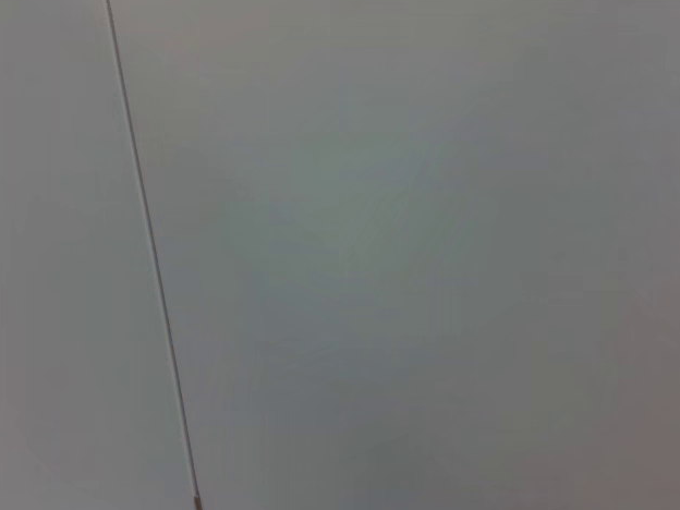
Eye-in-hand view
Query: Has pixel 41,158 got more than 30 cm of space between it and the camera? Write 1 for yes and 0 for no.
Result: 1
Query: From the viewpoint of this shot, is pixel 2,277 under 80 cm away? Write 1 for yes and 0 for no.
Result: 1
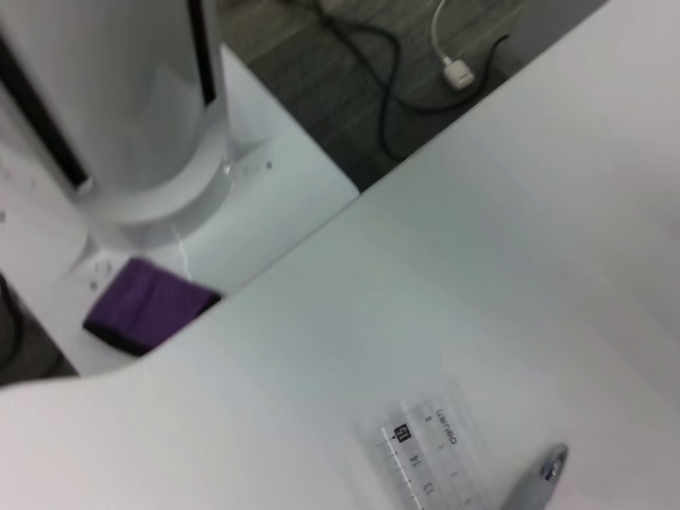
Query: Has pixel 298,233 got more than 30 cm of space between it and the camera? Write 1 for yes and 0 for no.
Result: 1
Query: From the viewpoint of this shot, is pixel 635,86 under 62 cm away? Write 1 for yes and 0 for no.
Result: 1
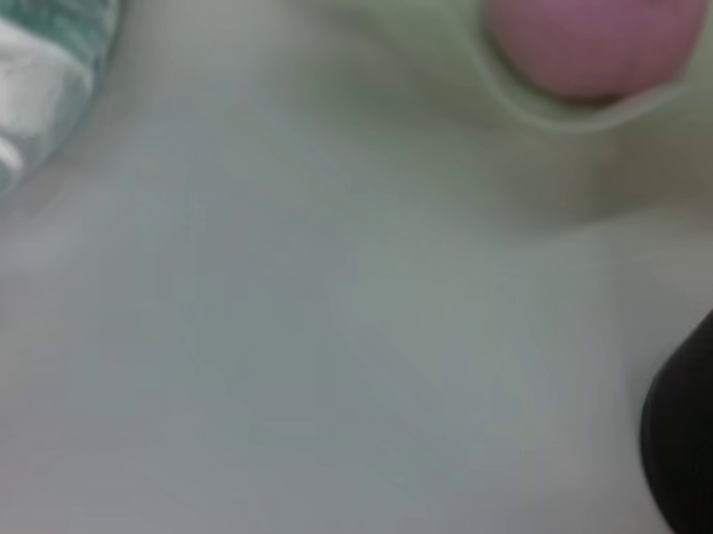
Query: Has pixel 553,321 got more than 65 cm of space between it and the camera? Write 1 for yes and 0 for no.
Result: 0
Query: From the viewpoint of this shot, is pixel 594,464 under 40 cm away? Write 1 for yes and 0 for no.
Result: 1
